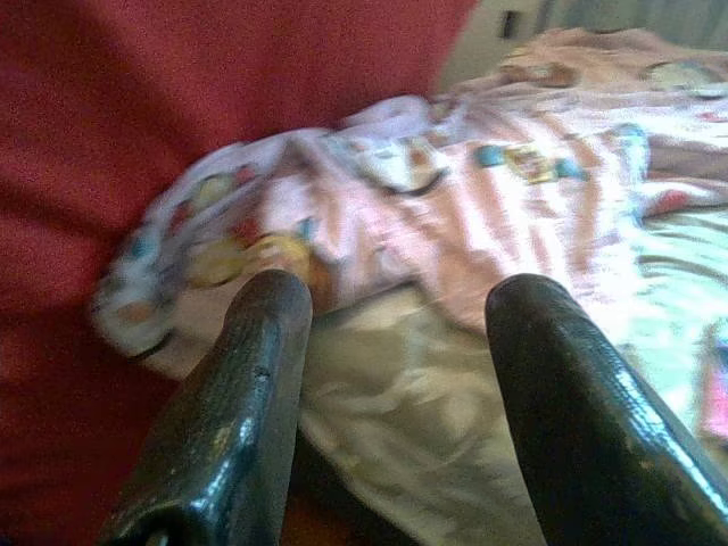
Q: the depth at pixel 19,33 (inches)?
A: around 12.2 inches
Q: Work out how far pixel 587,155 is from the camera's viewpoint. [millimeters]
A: around 603 millimeters
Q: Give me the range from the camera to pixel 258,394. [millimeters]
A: around 62 millimeters
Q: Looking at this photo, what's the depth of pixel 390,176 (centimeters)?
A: around 51.6 centimeters
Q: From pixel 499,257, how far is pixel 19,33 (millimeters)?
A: around 427 millimeters
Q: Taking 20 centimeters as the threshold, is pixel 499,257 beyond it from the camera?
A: yes
